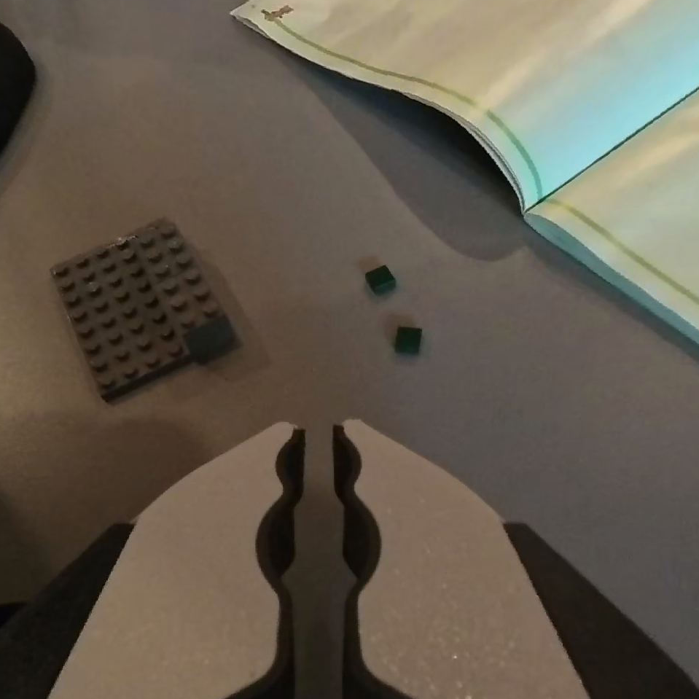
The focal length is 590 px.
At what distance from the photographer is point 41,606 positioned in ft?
0.237

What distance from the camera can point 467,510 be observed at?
0.314 ft

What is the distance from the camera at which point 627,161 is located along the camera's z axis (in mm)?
231

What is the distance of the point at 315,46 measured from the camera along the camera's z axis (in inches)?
11.41

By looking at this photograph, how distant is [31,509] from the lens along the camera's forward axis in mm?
167

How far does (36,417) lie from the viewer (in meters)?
0.187

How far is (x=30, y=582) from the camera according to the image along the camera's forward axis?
153 millimetres
